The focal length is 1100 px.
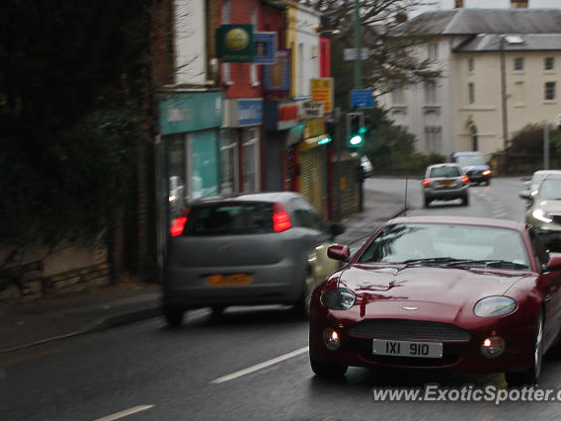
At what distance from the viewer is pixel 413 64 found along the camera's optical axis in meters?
45.0

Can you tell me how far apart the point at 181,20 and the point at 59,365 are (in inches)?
460

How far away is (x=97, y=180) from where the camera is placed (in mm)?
16379

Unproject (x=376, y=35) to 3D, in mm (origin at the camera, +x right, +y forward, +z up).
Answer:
(3911, 44798, 7120)

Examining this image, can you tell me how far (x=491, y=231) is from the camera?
1001cm

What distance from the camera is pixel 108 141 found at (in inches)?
647

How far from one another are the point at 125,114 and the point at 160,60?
374 centimetres

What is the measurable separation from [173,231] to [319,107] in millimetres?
21322

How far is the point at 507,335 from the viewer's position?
8.42 metres

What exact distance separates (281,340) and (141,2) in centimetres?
510

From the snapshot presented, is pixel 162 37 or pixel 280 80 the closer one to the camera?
pixel 162 37

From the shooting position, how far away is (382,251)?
998 cm

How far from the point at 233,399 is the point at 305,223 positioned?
19.9 feet

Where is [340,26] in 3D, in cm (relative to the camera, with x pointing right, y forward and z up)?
(248, 4572, 763)

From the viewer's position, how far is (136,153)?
698 inches

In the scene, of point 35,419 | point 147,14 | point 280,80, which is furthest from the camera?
point 280,80

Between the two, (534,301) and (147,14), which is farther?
(147,14)

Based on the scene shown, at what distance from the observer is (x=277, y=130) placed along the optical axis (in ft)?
106

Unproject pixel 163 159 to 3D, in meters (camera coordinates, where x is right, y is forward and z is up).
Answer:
(-2.10, 19.89, 0.91)

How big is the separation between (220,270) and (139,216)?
5.93 m

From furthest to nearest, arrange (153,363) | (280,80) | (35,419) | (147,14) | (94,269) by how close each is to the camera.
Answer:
1. (280,80)
2. (94,269)
3. (147,14)
4. (153,363)
5. (35,419)

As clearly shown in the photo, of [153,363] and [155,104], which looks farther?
[155,104]

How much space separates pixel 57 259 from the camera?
54.4 ft
